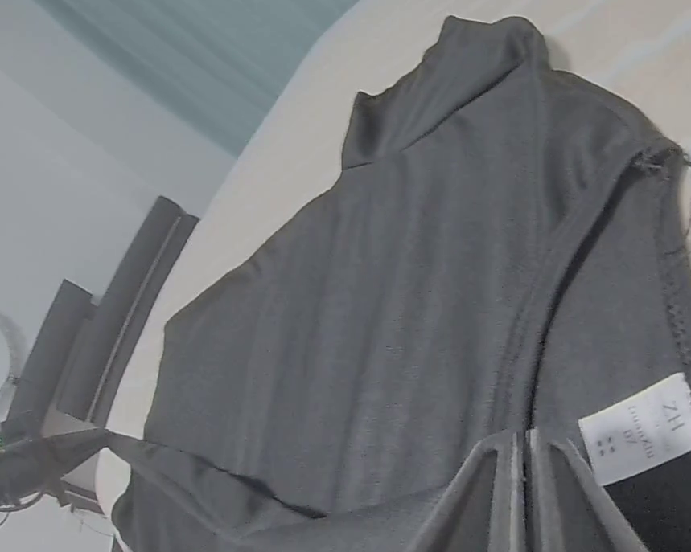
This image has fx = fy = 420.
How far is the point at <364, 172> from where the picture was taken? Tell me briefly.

The point at <364, 172> has a depth from the camera of 0.299 meters.

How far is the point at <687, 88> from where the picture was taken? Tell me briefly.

The point at <687, 88> has a depth from the camera of 0.108 meters.

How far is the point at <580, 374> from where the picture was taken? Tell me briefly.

The point at <580, 374> has a depth from the camera of 0.107 meters.

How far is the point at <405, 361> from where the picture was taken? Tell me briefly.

The point at <405, 361> has a depth from the camera of 0.174 meters.

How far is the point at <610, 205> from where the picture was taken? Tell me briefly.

The point at <610, 205> has a depth from the camera of 0.116 meters.

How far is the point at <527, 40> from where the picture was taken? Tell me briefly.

The point at <527, 40> has a depth from the camera of 0.187 meters.

